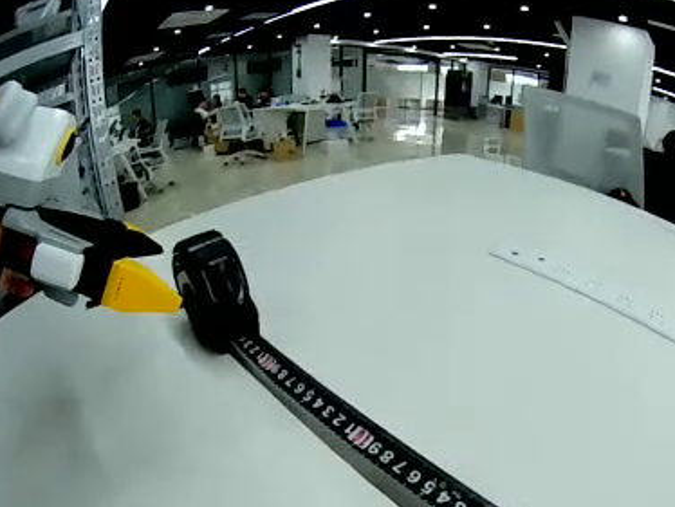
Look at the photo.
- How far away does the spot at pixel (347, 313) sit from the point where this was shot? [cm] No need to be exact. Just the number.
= 33
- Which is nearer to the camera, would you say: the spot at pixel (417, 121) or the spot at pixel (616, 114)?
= spot at pixel (616, 114)
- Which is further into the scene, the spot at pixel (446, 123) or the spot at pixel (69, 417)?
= spot at pixel (446, 123)
